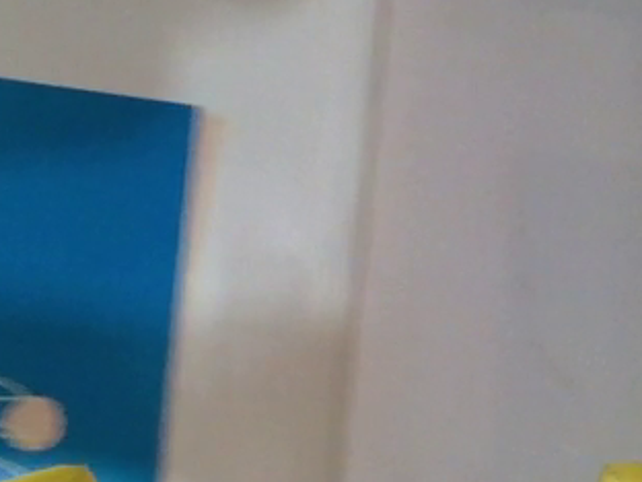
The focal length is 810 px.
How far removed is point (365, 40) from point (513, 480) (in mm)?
356

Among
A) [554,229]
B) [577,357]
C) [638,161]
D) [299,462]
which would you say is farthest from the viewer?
[299,462]

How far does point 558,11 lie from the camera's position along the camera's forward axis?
1.169 ft

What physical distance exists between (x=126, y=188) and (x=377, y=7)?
23.0 cm

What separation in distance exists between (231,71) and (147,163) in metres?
0.09

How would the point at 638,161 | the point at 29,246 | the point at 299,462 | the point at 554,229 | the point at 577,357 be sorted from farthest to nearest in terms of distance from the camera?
the point at 299,462, the point at 29,246, the point at 554,229, the point at 577,357, the point at 638,161

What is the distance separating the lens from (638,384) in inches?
11.22

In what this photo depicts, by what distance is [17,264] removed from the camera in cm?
54.3

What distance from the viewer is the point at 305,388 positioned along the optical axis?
592mm

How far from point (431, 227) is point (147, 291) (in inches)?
8.29

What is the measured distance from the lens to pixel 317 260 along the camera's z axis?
0.59 metres

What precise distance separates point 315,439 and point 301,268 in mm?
124

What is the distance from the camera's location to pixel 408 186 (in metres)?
0.52

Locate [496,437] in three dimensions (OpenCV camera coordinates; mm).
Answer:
(82, 91, 379)

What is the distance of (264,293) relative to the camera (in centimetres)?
58.5

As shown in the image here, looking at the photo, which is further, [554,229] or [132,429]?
[132,429]

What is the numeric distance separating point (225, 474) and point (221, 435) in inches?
1.09

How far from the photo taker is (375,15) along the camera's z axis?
1.984 feet

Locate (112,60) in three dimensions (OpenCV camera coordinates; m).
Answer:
(-0.145, -0.125, 0.559)

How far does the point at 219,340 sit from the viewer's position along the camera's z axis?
577 millimetres

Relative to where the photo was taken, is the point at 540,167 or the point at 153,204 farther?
the point at 153,204

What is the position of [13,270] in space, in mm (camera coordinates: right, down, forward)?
(-205, 20, 543)

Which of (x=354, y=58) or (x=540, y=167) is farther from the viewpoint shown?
(x=354, y=58)
